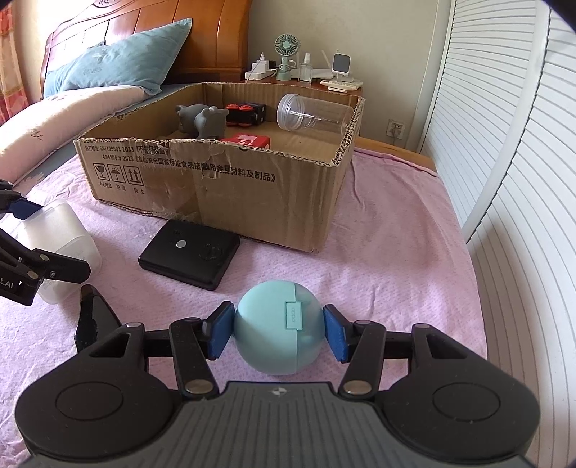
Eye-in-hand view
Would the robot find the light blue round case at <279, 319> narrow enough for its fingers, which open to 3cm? No
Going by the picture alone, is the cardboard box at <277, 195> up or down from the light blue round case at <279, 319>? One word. Up
